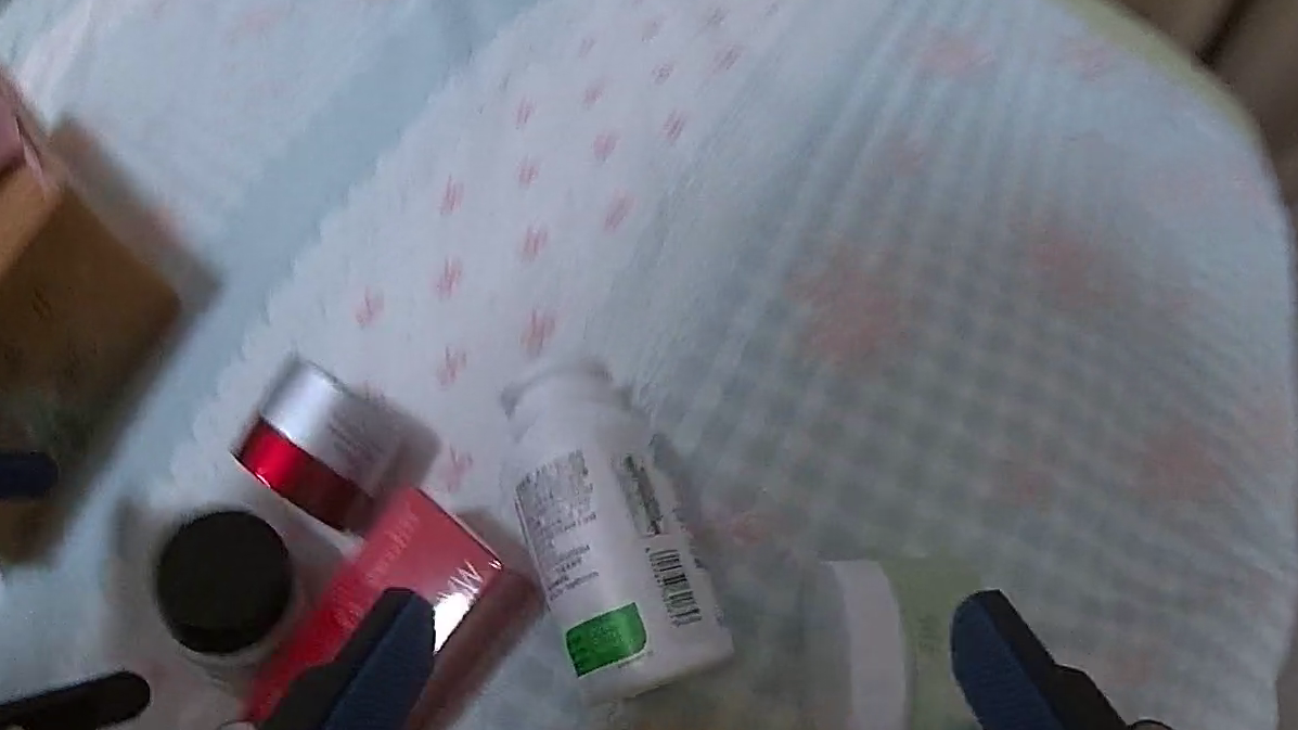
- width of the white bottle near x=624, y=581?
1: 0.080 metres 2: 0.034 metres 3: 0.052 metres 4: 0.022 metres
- 3
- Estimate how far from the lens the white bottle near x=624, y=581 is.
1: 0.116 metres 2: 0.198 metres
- 2
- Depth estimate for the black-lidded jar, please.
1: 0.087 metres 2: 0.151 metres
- 2
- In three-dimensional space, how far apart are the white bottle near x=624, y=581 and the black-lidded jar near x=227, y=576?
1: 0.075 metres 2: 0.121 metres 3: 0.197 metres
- 2
